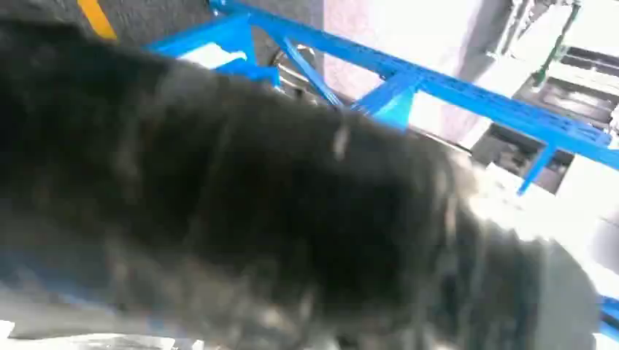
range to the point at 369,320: 70 mm
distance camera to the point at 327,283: 71 mm
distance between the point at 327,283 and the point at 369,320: 13 mm
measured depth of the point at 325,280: 71 mm
